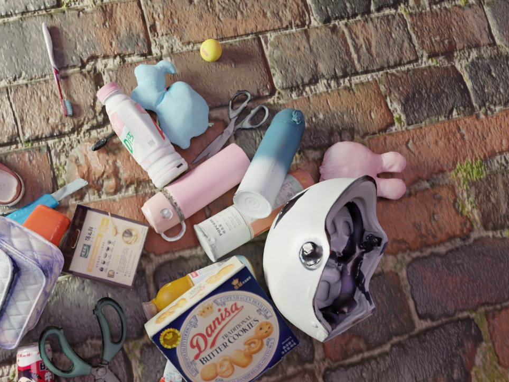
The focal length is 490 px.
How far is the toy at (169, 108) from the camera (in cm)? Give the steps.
Edges: (138, 65), (200, 135)
Real size across the view ≈ 16.7 cm
Apparent size = √((200 - 138)² + (135 - 65)²) = 94 px
Distance = focal length × real size / apparent size = 490 × 16.7 / 94 = 87.1 cm
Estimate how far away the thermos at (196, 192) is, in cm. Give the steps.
Edges: (152, 228), (245, 153)
Real size across the view ≈ 20.5 cm
Apparent size = √((245 - 152)² + (228 - 153)²) = 119 px
Distance = focal length × real size / apparent size = 490 × 20.5 / 119 = 84.4 cm
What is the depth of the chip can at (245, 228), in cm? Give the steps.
Edges: (200, 245), (314, 182)
Real size across the view ≈ 22.3 cm
Apparent size = √((314 - 200)² + (245 - 182)²) = 130 px
Distance = focal length × real size / apparent size = 490 × 22.3 / 130 = 84.1 cm
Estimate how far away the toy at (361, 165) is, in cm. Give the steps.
Edges: (319, 168), (406, 188)
Real size across the view ≈ 16.1 cm
Apparent size = √((406 - 319)² + (188 - 168)²) = 89 px
Distance = focal length × real size / apparent size = 490 × 16.1 / 89 = 88.6 cm
